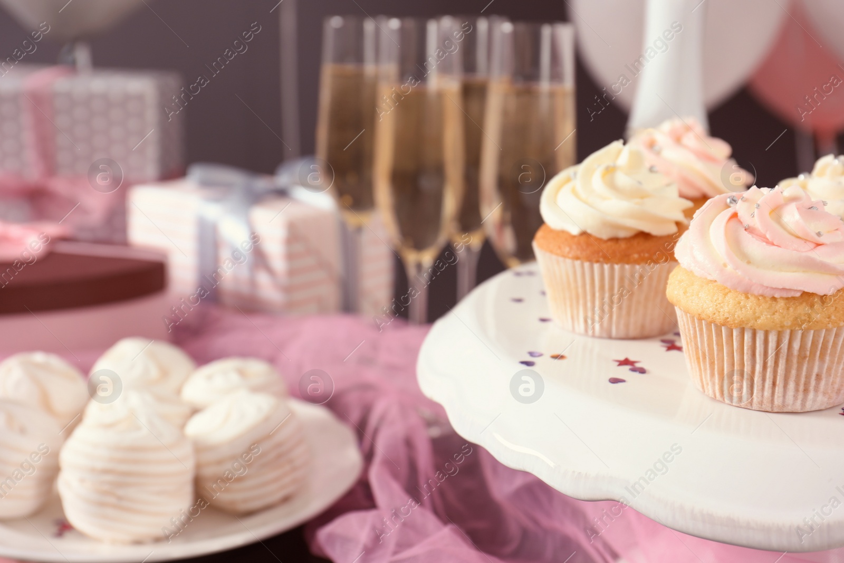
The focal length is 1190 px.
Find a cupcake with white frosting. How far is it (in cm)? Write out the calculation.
Location: (610, 244)
Edges: (607, 337), (611, 143)
Apparent span = √((611 − 607)² + (337 − 143)²) = 194 px
Actual span ≈ 8.9 cm
Depth = focal length × actual span ÷ apparent span = 1190 × 8.9 ÷ 194 = 54.6 cm
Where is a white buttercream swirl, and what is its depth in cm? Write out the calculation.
Location: (612, 197)
Edges: (543, 195), (691, 203)
Apparent span = √((691 − 543)² + (203 − 195)²) = 148 px
Actual span ≈ 6.8 cm
Depth = focal length × actual span ÷ apparent span = 1190 × 6.8 ÷ 148 = 54.7 cm
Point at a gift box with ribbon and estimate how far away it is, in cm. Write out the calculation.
Location: (253, 242)
Edges: (129, 212), (390, 278)
Apparent span = √((390 − 129)² + (278 − 212)²) = 269 px
Actual span ≈ 19.9 cm
Depth = focal length × actual span ÷ apparent span = 1190 × 19.9 ÷ 269 = 88.0 cm
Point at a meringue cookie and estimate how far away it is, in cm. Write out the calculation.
Location: (126, 472)
Edges: (109, 541), (143, 396)
Apparent span = √((143 − 109)² + (541 − 396)²) = 149 px
Actual span ≈ 7.3 cm
Depth = focal length × actual span ÷ apparent span = 1190 × 7.3 ÷ 149 = 58.3 cm
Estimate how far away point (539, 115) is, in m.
0.674
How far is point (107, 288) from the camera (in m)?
0.786
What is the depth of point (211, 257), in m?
0.872
